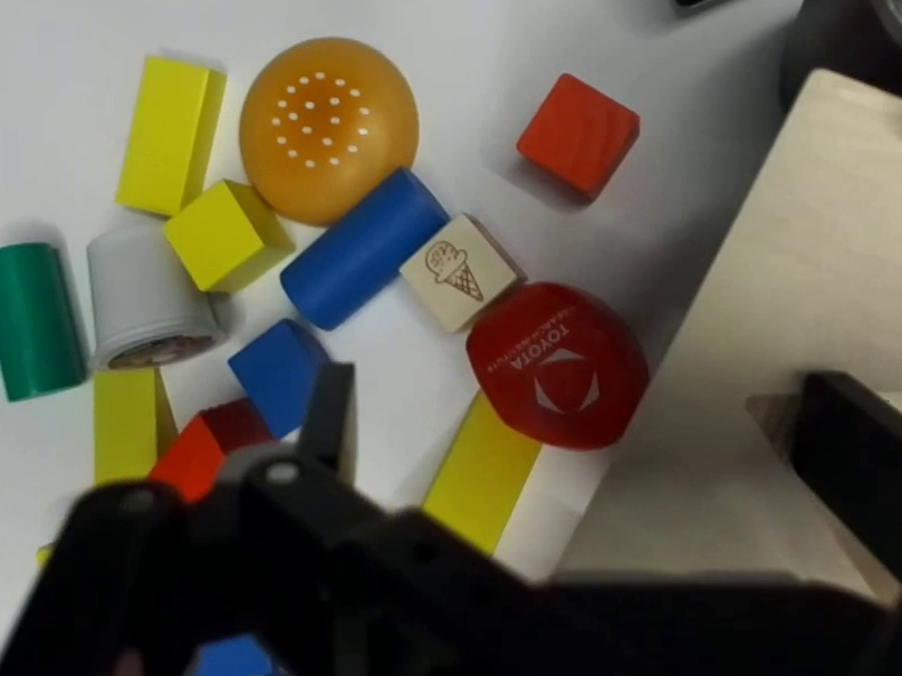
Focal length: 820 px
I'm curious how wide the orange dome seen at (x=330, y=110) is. 6.7 centimetres
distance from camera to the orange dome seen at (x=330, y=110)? 28.8 centimetres
